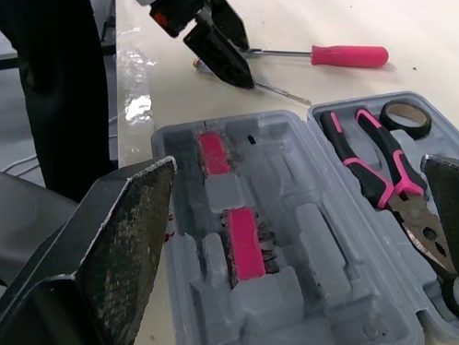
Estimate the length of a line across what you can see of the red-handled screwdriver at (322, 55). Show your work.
Actual span ≈ 15.1 cm
Opposite edges: (247, 54), (388, 57)
Span in the image = √((388 − 247)² + (57 − 54)²) = 141 px
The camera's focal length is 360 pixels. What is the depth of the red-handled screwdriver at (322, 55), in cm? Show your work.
Distance = focal length × actual span / span in the image = 360 × 15.1 / 141 = 38.6 cm
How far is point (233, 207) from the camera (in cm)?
22.8
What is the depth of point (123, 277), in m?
0.066
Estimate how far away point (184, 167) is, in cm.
26.3
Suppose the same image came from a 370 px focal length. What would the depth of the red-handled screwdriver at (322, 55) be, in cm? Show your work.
Distance = focal length × actual span / span in the image = 370 × 15.1 / 141 = 39.6 cm
